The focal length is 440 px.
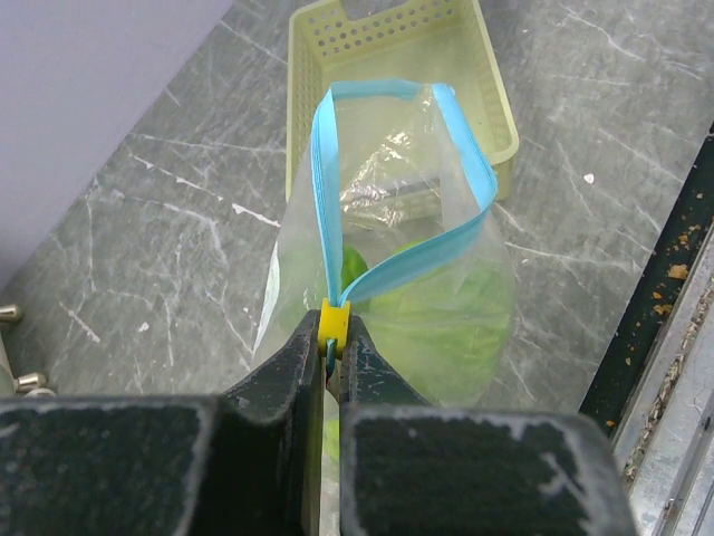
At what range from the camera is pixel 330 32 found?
0.544 metres

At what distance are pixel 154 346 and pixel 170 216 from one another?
17.7 centimetres

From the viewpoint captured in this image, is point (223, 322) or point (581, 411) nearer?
point (581, 411)

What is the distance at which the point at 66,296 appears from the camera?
1.878ft

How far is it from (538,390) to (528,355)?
0.029 metres

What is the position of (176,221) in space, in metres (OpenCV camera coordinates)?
(-0.232, -0.064, 0.563)

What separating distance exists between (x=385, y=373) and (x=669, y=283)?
15.01 inches

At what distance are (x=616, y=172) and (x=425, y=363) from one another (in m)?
0.307

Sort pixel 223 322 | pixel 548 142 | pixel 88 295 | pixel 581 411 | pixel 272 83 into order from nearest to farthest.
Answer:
pixel 581 411
pixel 548 142
pixel 223 322
pixel 88 295
pixel 272 83

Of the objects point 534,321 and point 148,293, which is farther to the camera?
point 148,293

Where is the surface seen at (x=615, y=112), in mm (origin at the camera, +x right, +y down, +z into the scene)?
(258, -158, 430)

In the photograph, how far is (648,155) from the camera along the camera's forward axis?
0.401m

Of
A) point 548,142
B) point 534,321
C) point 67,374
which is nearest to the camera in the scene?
point 534,321

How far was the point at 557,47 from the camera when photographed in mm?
484

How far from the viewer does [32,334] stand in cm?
56.3

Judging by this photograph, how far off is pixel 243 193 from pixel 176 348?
0.202m

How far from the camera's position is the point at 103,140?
65.3 cm

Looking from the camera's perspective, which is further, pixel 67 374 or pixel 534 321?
pixel 67 374

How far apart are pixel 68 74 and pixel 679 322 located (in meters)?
0.754

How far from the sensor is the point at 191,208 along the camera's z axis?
1.849ft

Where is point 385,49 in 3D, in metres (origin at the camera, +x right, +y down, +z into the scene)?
(0.038, -0.288, 0.565)

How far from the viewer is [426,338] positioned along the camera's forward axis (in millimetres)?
228

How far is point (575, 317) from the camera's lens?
0.366 metres
